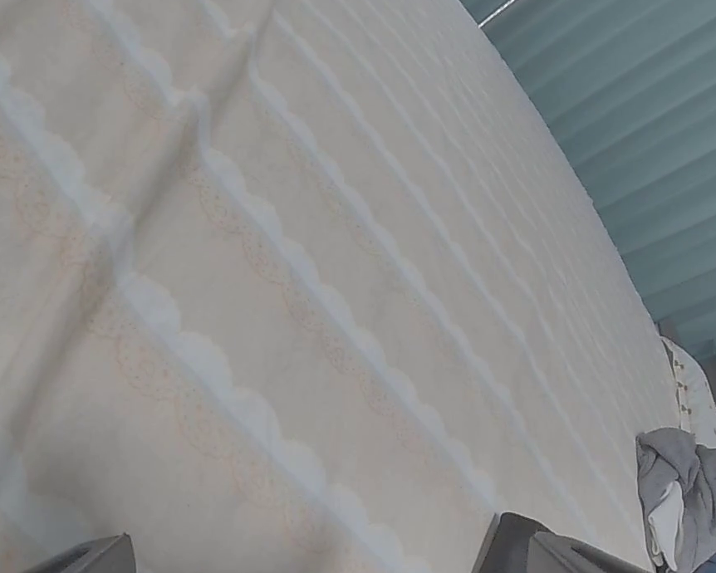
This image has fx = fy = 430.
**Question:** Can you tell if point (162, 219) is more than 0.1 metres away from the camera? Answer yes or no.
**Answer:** Yes

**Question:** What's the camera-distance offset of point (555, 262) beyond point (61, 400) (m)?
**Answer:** Point (555, 262) is 0.456 metres farther back.

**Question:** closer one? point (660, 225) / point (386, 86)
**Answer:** Going with point (386, 86).

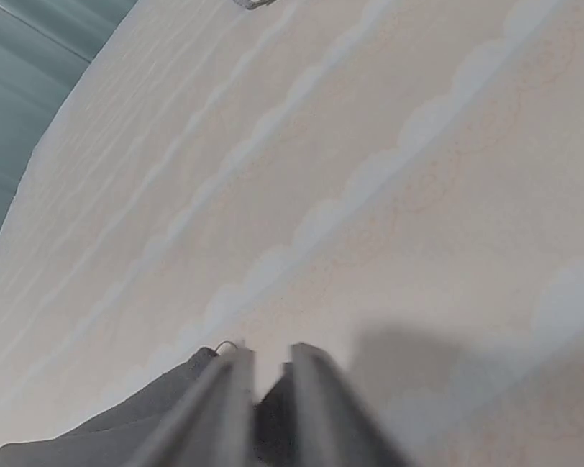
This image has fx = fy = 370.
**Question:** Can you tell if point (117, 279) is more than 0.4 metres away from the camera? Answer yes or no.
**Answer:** No

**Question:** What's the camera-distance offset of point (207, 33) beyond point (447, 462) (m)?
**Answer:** Point (207, 33) is 0.240 metres farther back.

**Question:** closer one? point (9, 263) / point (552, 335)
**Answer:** Going with point (552, 335).

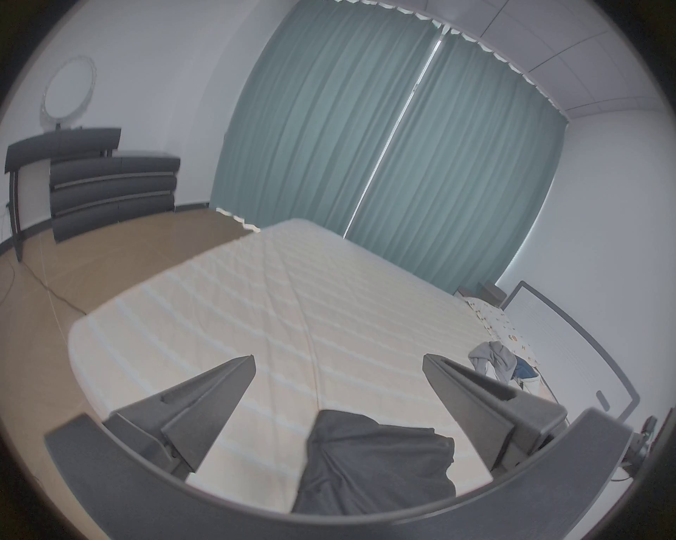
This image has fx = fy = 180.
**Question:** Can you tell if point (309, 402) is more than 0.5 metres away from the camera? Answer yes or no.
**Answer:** No

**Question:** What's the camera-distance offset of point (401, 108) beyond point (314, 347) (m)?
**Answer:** Point (401, 108) is 0.777 metres farther back.

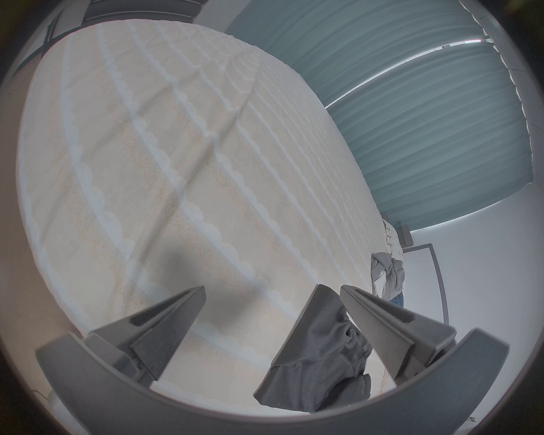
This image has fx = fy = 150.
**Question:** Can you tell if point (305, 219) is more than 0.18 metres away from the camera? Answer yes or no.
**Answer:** Yes

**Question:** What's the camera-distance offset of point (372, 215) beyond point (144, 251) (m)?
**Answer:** Point (372, 215) is 0.752 metres farther back.

